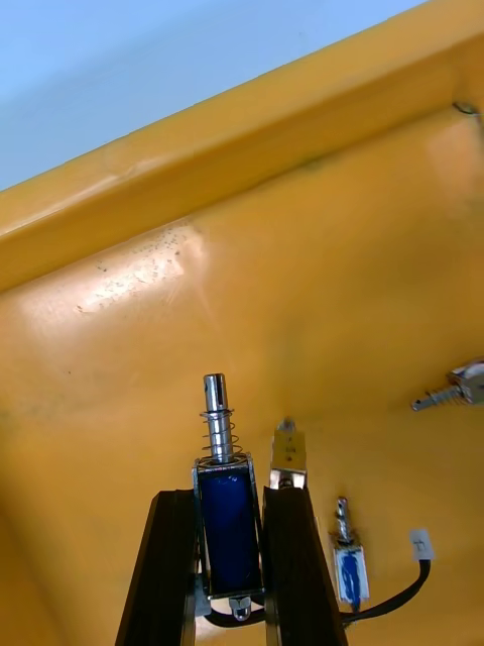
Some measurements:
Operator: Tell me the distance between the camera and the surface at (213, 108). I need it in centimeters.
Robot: 12.8
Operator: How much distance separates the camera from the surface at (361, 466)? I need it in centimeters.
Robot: 20.5
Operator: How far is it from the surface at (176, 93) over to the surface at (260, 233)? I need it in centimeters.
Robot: 8.1
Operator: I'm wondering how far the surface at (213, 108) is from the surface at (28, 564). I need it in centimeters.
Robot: 25.1
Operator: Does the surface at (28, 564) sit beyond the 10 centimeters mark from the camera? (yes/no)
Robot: Yes.
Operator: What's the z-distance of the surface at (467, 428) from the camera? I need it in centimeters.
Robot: 20.0
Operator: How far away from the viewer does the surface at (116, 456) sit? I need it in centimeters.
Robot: 21.2
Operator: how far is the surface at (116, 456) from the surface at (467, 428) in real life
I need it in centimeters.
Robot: 18.3
